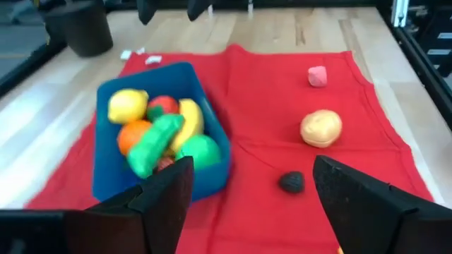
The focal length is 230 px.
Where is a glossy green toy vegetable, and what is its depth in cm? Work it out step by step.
Position in the image: (146, 152)
Edge pixels: (143, 135), (164, 149)
Apparent size = sqrt((164 - 143)^2 + (149 - 135)^2) = 25 px
True size: about 2.6 cm
Depth = focal length * true size / apparent size = 230 * 2.6 / 25 = 23.9 cm
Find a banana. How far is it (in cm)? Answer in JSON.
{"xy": [191, 111], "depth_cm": 29.7}
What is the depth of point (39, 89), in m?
0.425
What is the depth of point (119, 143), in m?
0.276
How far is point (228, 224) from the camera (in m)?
0.225
